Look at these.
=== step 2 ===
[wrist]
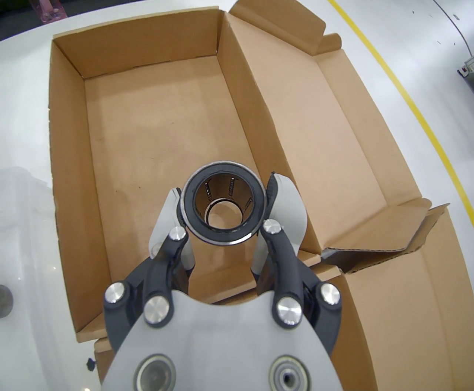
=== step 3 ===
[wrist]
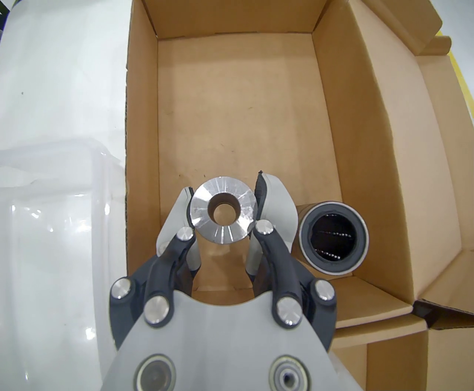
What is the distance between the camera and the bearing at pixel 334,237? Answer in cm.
13.4
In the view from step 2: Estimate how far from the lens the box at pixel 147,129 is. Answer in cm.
23.4
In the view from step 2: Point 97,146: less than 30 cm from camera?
yes
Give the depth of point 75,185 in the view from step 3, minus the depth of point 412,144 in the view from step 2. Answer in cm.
-92.1
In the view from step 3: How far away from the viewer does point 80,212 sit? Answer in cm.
19.2
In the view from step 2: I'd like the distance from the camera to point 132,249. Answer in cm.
20.1
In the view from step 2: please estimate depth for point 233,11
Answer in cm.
21.7
